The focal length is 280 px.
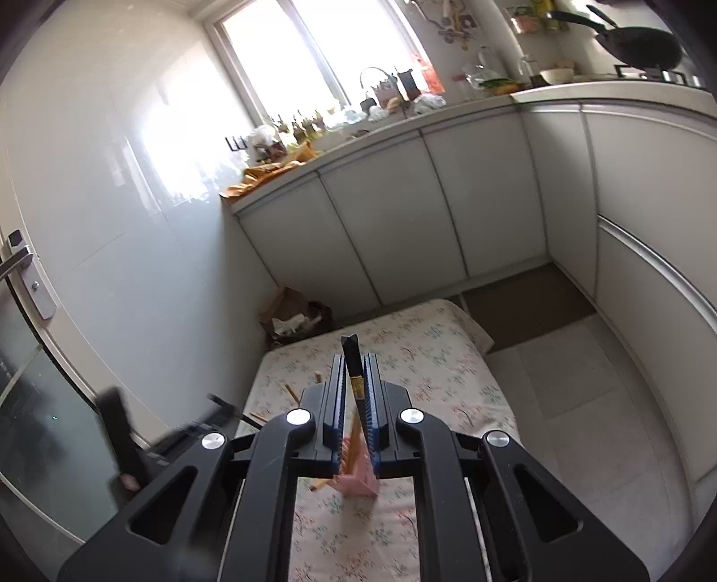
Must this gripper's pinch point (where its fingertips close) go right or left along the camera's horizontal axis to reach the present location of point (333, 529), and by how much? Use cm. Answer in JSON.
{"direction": "left", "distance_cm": 3.4}

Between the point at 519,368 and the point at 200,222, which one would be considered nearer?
the point at 519,368

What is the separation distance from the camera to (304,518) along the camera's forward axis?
0.36 metres

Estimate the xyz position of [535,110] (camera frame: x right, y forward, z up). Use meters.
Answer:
(0.588, 0.594, 0.602)

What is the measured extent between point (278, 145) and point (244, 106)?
39.9 cm

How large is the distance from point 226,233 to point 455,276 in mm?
936

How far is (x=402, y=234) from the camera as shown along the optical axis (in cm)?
102.3

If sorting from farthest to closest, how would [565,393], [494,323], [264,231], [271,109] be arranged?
[271,109] → [264,231] → [494,323] → [565,393]

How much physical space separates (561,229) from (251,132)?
1.59 meters

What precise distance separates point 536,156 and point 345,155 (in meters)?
0.71

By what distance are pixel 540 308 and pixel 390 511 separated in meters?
0.91

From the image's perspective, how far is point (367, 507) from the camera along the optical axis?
0.35m

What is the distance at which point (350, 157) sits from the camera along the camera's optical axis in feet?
2.90

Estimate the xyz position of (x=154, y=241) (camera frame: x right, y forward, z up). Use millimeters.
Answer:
(-570, 631, 156)

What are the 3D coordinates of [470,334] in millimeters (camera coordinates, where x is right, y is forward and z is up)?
(335, 739, -110)

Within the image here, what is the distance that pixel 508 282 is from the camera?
108.5cm

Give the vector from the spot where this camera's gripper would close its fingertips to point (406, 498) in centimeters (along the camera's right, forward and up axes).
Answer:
(8.1, 21.3, -28.0)

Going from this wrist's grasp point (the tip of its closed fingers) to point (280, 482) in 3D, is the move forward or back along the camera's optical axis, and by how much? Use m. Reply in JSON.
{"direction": "back", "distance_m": 0.081}

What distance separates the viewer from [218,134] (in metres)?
1.02

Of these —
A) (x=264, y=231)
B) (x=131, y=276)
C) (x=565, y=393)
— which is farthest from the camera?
(x=264, y=231)

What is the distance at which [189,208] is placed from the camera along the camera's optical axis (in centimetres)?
79.3

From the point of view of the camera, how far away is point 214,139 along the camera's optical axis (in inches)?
39.19

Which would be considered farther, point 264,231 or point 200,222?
point 264,231

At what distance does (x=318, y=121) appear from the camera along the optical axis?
131.2cm

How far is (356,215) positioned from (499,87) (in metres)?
0.89

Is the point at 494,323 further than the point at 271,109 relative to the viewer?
No

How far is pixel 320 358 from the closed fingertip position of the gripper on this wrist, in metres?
0.62
